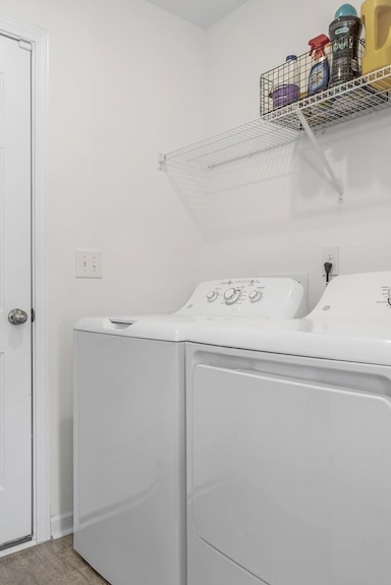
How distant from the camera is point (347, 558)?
90cm

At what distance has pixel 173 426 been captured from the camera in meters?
1.37

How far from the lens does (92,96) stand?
2.16 m

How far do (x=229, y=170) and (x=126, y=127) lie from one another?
0.53 m

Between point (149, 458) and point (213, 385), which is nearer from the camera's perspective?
point (213, 385)

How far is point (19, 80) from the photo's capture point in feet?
6.50

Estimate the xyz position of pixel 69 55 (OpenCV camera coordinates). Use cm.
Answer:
(-53, -99, 209)

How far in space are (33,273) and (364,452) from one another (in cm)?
151

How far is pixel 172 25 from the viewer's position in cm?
246

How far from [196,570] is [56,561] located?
803 mm

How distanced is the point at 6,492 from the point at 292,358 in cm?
144

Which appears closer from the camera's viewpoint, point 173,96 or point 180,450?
point 180,450

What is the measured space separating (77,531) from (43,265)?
106cm

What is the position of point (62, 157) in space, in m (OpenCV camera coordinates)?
(-0.55, -0.56, 2.05)

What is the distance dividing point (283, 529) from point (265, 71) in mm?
1929

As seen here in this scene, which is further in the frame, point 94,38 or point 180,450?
point 94,38

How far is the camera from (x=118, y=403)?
5.27 ft

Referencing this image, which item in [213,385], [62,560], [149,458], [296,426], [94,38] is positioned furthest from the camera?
[94,38]

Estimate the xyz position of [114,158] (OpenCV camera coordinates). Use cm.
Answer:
(-36, -60, 222)

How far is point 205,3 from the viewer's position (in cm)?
237

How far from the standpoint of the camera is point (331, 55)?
167 cm

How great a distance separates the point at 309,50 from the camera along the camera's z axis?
1.98m

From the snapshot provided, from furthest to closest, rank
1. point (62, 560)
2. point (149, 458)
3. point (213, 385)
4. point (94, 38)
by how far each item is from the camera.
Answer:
point (94, 38) → point (62, 560) → point (149, 458) → point (213, 385)
